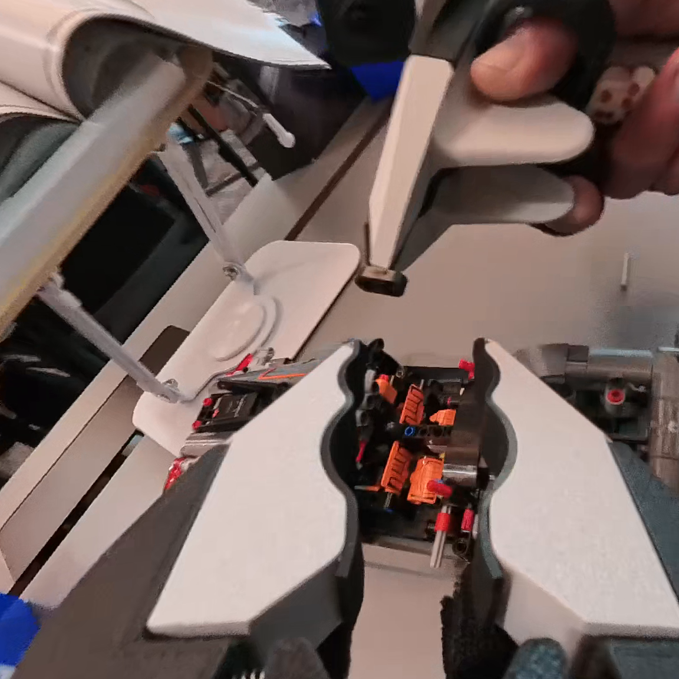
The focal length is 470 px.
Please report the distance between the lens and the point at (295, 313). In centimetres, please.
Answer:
41.8 centimetres, roughly.
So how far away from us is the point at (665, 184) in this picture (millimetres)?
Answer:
It's roughly 171 millimetres from the lens.
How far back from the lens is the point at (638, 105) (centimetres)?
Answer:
That's 15.8 centimetres.
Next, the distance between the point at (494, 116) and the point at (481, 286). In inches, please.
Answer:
Around 6.7 inches, point to point.
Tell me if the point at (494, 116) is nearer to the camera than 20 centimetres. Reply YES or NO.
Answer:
YES
